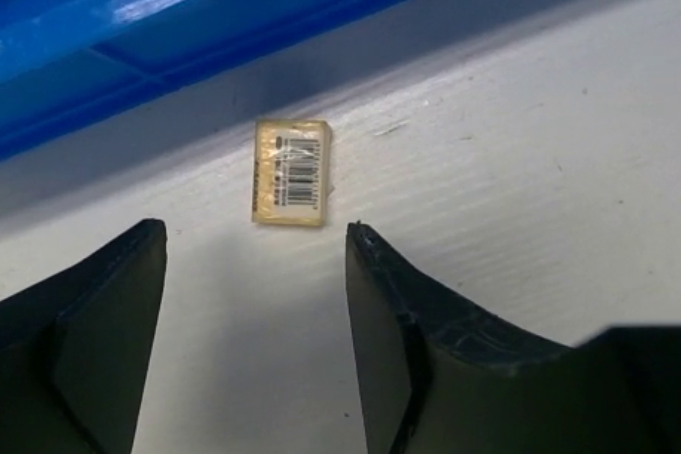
Q: can u tell if the small beige eraser at (293,149) is left or right of gripper
(A) left (B) right
A: (B)
